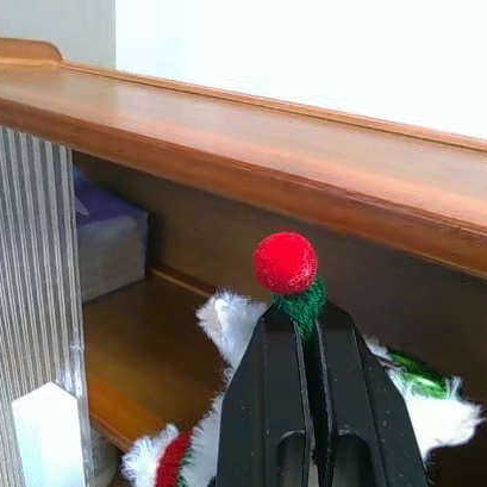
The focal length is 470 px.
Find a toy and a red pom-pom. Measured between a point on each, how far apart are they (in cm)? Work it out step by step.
Toy: pixel (170, 464), depth ≈ 12.2 cm
Red pom-pom: pixel (285, 256), depth ≈ 10.3 cm
Gap in the image plane ≈ 6.0 cm
Depth gap = 12.2 - 10.3 = 1.9 cm
Straight-line distance = √(gap in the image plane² + depth gap²) = √(6.0² + 1.9²) = 6.3 cm
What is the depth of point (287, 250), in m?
0.104
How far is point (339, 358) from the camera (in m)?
0.083
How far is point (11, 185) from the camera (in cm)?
20.7
